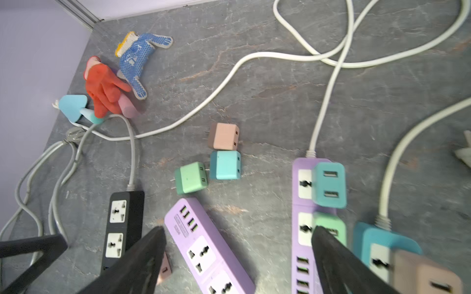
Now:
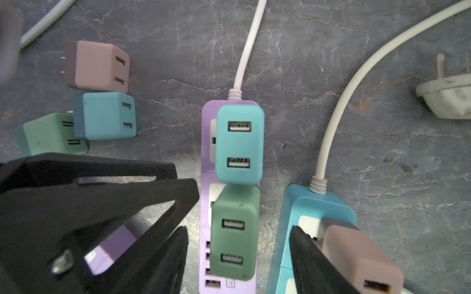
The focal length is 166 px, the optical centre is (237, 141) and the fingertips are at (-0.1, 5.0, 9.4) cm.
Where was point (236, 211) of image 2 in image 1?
[332, 223]
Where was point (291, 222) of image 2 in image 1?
[364, 248]
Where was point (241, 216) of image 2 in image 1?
[335, 226]
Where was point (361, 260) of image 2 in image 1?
[422, 265]
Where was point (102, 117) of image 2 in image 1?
[226, 166]
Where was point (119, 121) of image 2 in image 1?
[236, 168]
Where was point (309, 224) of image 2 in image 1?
[380, 251]
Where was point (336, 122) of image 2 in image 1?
[391, 175]
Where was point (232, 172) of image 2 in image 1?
[328, 199]
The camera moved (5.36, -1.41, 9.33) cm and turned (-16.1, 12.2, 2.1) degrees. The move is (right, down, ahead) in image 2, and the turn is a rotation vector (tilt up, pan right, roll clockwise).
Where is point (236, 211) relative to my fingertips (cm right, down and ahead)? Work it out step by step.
Same point in image 1: (332, 223)
Lens distortion: small
Without the rotation = (332, 223) rotated by (16.1, -12.2, -2.1) degrees = (286, 164)
Parallax in x = 286 − 236 = 50 px
Pixels from centre = 286 − 237 = 49 px
Depth = (focal length × move right − pixels from centre × move ahead) ÷ parallax = (166 × 5.36 − 49 × 9.33) ÷ 50 = (889.76 − 457.17) ÷ 50 = 432.59 ÷ 50 = 8.7 cm
Right of the camera ≈ -0.1 cm
Down from the camera ≈ 3.4 cm
From the fingertips = (right, down, depth) − fingertips = (-0.1, 3.4, 8.7) − (-0.1, 5.0, 9.4) = (0.0, -1.6, -0.7) cm
Between the fingers? maybe
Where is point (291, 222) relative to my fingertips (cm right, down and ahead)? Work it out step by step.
Same point in image 1: (364, 248)
Lens distortion: small, but non-square pixels can throw off triangulation
Estimated depth ≈ 13.1 cm
Right of the camera ≈ 4.3 cm
Down from the camera ≈ 6.0 cm
From the fingertips = (right, down, depth) − fingertips = (4.3, 6.0, 13.1) − (-0.1, 5.0, 9.4) = (4.4, 1.0, 3.7) cm
Between the fingers? no
